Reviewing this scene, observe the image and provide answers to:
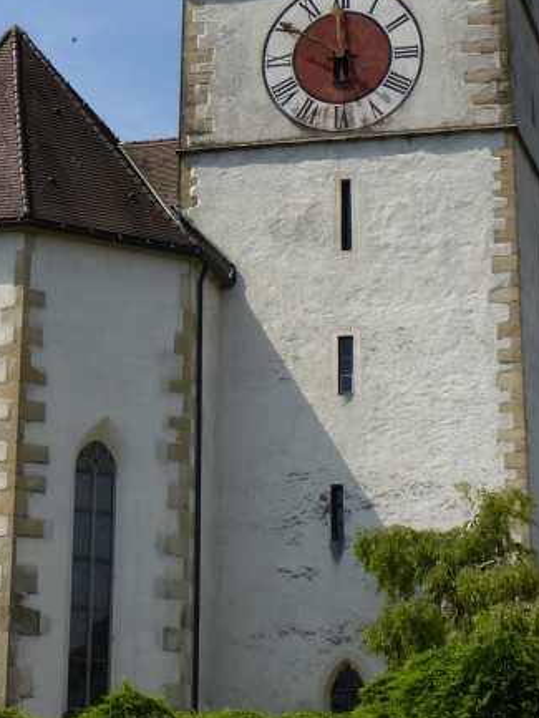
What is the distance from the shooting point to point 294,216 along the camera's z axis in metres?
23.7

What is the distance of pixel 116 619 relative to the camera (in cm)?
2026

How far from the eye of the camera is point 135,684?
20.2 metres

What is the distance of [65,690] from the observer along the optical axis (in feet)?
64.6

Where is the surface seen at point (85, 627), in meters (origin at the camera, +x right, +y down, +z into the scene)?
(-1.98, 2.88, 20.06)

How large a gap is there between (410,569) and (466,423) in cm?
230

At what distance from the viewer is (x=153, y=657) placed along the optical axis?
2045 cm

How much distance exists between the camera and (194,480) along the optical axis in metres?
21.5

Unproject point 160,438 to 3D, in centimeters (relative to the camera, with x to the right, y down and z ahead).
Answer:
(-125, 91, 2117)

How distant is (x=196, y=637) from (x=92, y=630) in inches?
63.8

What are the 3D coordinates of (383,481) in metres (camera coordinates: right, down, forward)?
(1.36, 1.45, 22.35)

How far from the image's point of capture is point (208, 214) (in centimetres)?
2394

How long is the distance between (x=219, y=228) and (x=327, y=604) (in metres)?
5.07

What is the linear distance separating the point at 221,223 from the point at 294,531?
4.19 m

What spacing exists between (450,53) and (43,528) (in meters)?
8.59

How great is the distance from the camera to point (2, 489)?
65.0 feet

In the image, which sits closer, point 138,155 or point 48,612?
point 48,612

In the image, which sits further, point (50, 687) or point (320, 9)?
point (320, 9)

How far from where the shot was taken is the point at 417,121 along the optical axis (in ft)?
78.2

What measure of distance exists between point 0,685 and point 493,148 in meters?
9.29
